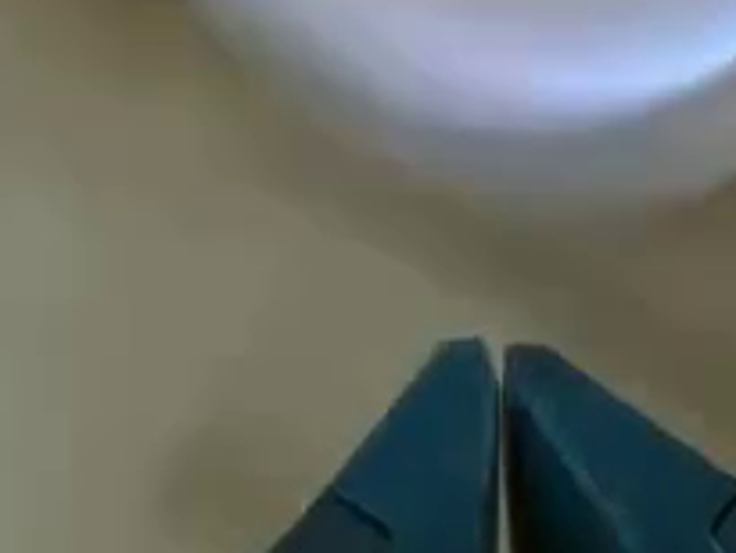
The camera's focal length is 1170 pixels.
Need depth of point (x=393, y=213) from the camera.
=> It's about 14.9 cm away.
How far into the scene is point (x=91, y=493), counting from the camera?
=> Looks like 15.5 cm.
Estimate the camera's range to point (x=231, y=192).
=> It's roughly 15.6 cm from the lens.
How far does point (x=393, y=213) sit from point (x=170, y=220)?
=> That's roughly 3.1 cm.
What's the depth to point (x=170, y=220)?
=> Its depth is about 15.9 cm.
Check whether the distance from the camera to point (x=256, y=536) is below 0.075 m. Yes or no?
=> no
